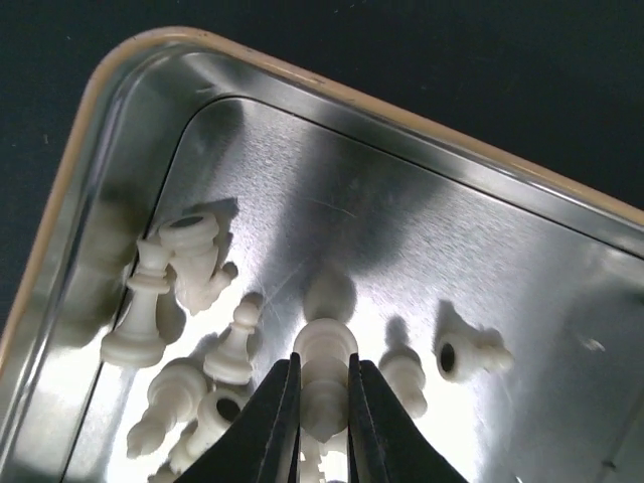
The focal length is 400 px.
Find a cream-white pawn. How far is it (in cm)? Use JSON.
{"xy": [177, 391], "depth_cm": 12.7}
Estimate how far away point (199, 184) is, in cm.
13.0
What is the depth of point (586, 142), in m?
0.132
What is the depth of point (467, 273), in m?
0.134
